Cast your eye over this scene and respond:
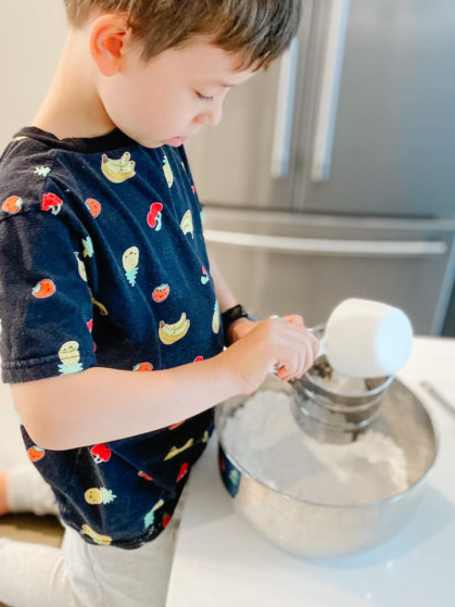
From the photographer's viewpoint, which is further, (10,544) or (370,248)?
(370,248)

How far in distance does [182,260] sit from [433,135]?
1270 mm

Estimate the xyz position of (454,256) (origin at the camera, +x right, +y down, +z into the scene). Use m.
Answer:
(0.63, -0.13, 2.15)

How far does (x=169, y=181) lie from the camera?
0.87m

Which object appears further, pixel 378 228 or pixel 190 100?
pixel 378 228

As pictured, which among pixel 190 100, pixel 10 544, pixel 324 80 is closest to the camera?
pixel 190 100

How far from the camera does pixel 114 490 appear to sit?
898 millimetres

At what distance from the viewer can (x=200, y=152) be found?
2.00m

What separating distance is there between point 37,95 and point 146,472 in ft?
6.20

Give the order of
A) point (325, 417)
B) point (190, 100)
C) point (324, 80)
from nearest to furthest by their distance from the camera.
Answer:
point (190, 100)
point (325, 417)
point (324, 80)

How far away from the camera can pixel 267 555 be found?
82 centimetres

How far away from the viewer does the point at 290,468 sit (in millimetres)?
884

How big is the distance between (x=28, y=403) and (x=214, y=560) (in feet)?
0.85

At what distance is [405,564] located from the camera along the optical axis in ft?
2.67

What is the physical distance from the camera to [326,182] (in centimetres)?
203

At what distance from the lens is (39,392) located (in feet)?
2.33

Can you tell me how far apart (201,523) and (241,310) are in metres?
0.31

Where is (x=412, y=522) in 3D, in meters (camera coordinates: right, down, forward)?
(0.21, 0.24, 0.86)

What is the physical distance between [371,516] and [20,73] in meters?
2.12

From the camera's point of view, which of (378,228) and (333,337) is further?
(378,228)

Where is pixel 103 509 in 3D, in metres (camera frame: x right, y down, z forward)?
(-0.14, 0.24, 0.91)

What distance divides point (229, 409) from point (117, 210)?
0.29 m

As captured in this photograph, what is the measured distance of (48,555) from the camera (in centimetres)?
105
